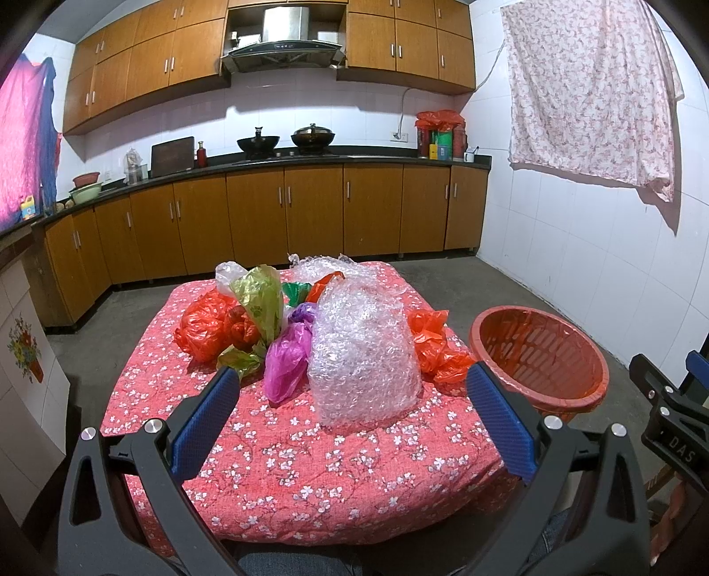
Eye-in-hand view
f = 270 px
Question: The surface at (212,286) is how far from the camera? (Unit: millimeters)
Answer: 585 mm

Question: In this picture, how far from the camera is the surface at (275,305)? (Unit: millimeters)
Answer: 318 mm

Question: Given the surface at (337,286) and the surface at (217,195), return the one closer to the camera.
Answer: The surface at (337,286)

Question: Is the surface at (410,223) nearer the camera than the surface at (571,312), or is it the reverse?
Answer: The surface at (571,312)

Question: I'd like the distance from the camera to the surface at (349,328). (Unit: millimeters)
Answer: 294 mm

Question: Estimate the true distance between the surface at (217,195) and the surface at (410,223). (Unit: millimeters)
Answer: 1355 mm

